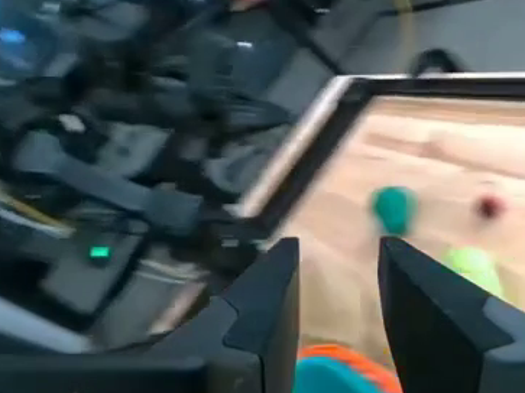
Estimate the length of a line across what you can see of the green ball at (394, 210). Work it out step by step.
Physical size ≈ 4.9 cm
Opposite edges: (372, 210), (415, 210)
Apparent size = 415 - 372 = 43 px
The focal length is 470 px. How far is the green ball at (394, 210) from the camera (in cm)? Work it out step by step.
Distance from the camera = focal length × physical size / apparent size = 470 × 4.9 / 43 = 53.6 cm
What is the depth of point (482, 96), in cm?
58.1
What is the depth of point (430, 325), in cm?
7.3
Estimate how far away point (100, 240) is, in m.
1.20
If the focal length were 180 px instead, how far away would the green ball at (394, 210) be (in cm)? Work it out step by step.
Distance from the camera = focal length × physical size / apparent size = 180 × 4.9 / 43 = 20.5 cm
